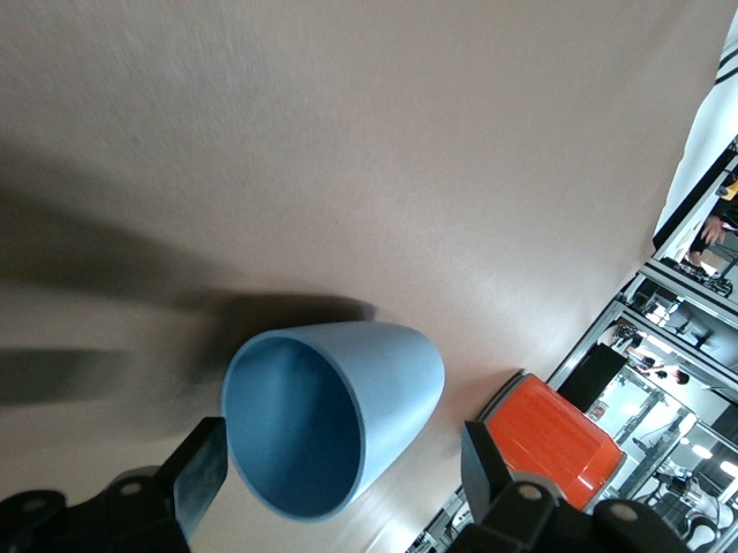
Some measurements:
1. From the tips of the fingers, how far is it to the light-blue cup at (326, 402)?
around 7.4 cm
